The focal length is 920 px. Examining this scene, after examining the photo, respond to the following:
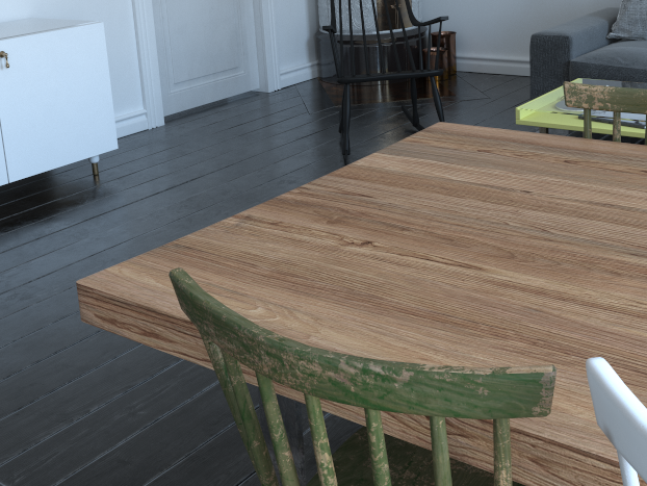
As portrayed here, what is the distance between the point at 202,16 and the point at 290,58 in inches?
33.0

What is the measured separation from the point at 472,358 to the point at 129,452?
1373 mm

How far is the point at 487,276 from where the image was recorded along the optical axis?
50.1 inches

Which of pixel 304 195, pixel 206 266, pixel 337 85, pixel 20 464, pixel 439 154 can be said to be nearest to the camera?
pixel 206 266

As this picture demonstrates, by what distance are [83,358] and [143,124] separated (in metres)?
2.70

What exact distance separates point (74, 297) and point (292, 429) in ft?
5.66

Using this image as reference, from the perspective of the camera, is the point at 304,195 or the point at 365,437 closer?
the point at 365,437

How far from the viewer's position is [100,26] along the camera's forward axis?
4141 mm

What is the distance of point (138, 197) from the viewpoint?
159 inches

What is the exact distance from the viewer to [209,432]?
7.50 ft

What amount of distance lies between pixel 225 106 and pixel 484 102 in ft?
5.21

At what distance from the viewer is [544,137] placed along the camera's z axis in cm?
189

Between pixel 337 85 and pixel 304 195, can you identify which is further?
pixel 337 85

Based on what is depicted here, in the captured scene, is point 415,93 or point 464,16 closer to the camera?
point 415,93

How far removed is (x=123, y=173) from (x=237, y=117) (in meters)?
1.13

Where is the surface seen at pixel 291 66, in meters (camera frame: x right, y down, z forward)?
(-0.22, -1.20, 6.13)

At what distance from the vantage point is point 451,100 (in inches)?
213

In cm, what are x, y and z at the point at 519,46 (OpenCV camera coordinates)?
(129, -129, 591)

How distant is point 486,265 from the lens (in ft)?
4.29

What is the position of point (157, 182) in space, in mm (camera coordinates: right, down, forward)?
(-764, -278, 4219)

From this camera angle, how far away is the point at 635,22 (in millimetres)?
4686

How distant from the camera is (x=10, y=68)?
12.6 ft

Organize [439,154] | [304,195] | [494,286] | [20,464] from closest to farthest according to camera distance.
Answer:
[494,286]
[304,195]
[439,154]
[20,464]
